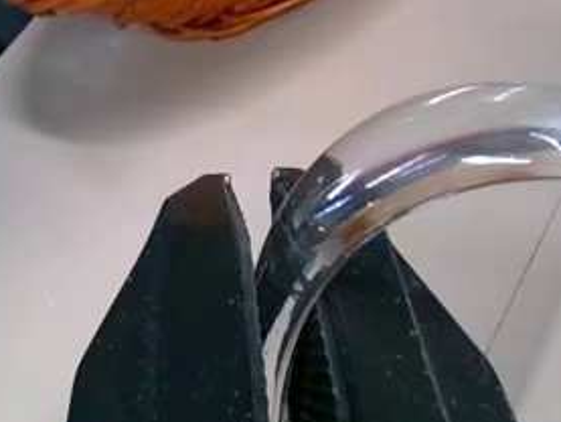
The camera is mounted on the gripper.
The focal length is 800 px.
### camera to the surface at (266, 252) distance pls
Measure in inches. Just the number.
3.0

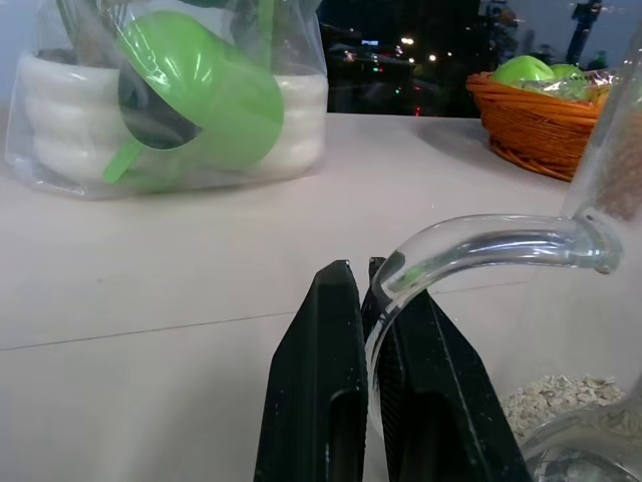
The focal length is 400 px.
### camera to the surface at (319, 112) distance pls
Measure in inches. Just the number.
11.7

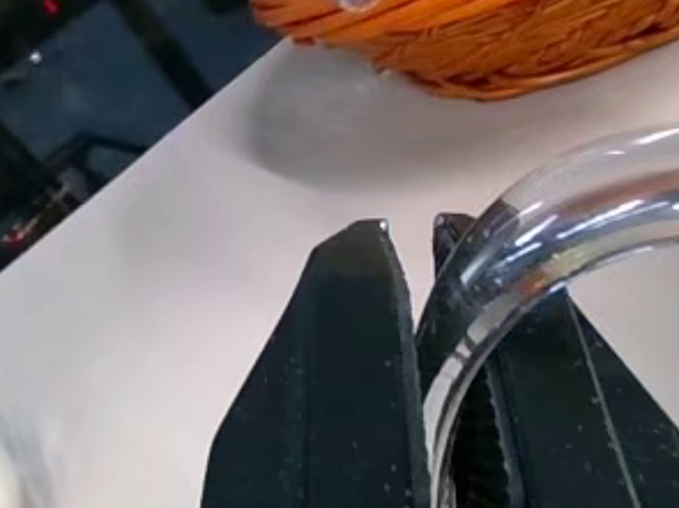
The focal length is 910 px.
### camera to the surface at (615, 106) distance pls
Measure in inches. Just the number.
12.3

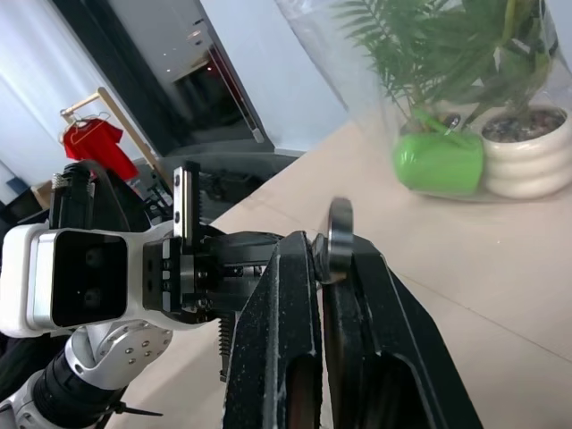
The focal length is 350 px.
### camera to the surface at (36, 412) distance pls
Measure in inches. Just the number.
10.4

